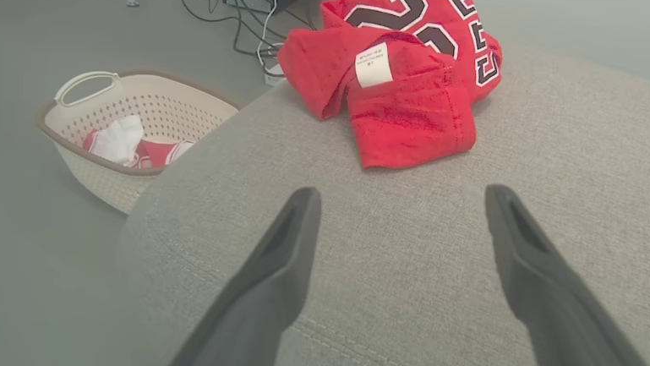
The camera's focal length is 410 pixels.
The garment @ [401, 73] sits 11.6 inches from the camera.
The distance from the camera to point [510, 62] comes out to 17.7 inches.
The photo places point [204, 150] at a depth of 13.9 inches.
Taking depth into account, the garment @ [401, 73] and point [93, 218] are 28.4 inches apart.
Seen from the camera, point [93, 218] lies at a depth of 32.7 inches.
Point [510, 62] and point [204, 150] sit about 13.4 inches from each other.
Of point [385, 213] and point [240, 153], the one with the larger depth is point [240, 153].
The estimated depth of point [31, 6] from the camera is 60.8 inches.
